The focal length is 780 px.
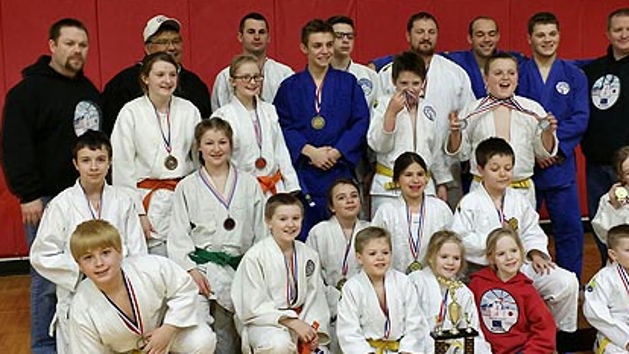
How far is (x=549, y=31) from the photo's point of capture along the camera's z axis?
15.0 ft

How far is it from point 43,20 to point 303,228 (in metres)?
2.74

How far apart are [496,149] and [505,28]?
9.11ft

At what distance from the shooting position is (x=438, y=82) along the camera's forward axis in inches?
187

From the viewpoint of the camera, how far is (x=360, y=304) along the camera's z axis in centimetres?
384

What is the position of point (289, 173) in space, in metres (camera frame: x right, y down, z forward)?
(-0.14, -0.02, 4.48)

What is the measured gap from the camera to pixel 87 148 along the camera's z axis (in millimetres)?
3915

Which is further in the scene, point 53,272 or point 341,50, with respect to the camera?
point 341,50

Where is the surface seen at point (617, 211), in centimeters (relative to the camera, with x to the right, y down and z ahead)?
(174, 20, 445)

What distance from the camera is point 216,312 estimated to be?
14.3 feet

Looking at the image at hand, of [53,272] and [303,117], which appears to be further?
[303,117]

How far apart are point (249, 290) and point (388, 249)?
0.73 metres

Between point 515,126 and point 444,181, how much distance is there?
540mm

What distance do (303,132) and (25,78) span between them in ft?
5.18

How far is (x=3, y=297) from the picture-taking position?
18.4 ft

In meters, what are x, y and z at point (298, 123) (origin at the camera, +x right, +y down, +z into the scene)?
(-0.09, -0.32, 4.67)

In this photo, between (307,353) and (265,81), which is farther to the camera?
(265,81)

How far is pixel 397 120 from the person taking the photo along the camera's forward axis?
4564mm

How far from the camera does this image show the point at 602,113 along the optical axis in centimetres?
490

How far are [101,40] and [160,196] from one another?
7.51 feet

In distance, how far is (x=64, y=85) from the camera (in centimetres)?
434
